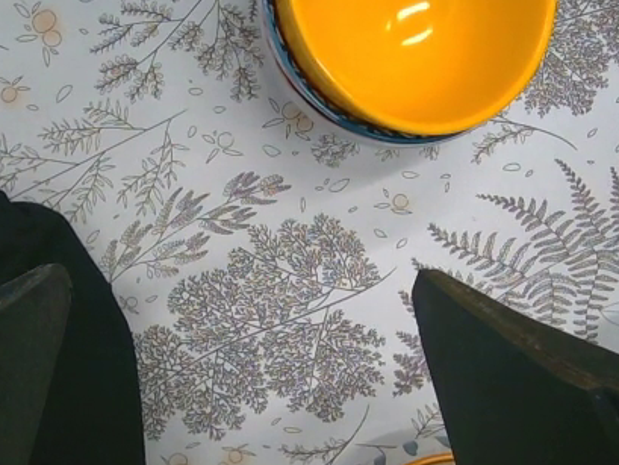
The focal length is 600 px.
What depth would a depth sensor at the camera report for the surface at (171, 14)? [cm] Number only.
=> 29.5
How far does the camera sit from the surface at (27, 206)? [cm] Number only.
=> 28.4
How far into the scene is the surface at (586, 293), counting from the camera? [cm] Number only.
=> 31.8
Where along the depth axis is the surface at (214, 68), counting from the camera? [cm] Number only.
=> 29.8
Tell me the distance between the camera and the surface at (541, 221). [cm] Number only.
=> 31.4
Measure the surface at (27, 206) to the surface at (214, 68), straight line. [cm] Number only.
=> 11.7
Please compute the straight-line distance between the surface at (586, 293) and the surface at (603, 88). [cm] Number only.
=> 10.4
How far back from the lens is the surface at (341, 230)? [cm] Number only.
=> 30.8
